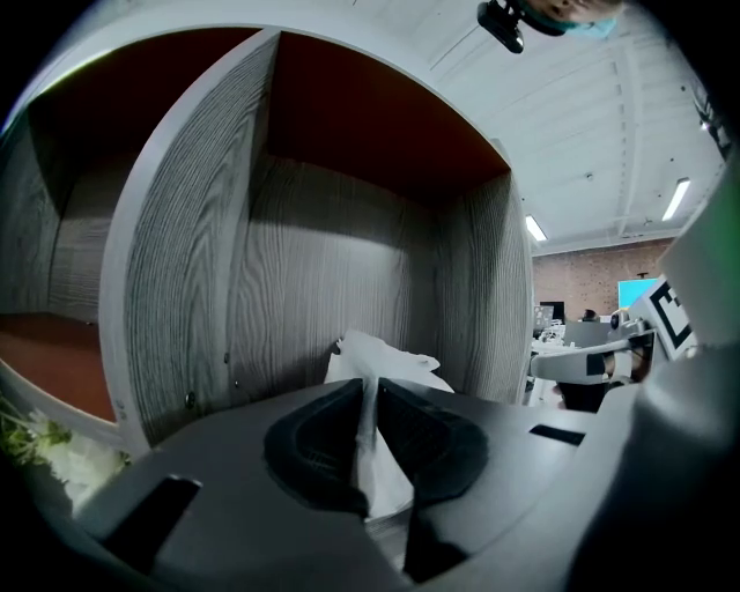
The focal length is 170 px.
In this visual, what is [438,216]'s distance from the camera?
0.24m

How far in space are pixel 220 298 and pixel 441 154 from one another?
0.746ft

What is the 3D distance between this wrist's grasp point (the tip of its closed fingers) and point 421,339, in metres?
0.14

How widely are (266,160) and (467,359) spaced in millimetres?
322

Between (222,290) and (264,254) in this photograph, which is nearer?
(222,290)

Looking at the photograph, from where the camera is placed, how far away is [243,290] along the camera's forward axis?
0.447ft

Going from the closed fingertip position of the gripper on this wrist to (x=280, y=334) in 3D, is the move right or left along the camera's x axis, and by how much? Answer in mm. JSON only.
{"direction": "left", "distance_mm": 92}

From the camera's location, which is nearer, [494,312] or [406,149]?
[406,149]

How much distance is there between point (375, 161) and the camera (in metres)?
0.16

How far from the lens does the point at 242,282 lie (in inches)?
5.34

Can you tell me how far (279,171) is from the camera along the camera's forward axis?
0.487 feet

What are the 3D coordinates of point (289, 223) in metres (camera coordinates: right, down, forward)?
(-0.080, -0.072, 0.156)

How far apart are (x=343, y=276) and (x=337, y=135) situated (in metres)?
0.14

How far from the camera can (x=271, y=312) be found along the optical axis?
0.484ft

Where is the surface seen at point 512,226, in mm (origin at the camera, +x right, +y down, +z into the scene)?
(152, -75, 148)

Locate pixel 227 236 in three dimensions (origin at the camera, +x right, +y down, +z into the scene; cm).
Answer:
(-9.4, -4.0, 9.2)

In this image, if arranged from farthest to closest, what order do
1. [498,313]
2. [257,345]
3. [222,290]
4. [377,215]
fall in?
[377,215] > [498,313] > [257,345] > [222,290]

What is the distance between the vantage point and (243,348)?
0.13 metres

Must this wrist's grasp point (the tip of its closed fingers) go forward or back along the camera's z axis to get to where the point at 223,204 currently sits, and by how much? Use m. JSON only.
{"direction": "back", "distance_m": 0.036}

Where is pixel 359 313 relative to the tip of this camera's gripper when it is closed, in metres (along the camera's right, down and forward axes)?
(-0.020, -0.034, 0.080)

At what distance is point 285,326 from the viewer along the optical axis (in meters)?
0.15

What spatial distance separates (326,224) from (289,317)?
0.10 metres

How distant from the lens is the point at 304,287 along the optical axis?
163mm

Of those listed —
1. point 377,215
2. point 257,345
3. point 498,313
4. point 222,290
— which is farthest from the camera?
point 377,215

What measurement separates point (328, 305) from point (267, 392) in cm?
10.6

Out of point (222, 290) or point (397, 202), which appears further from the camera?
point (397, 202)
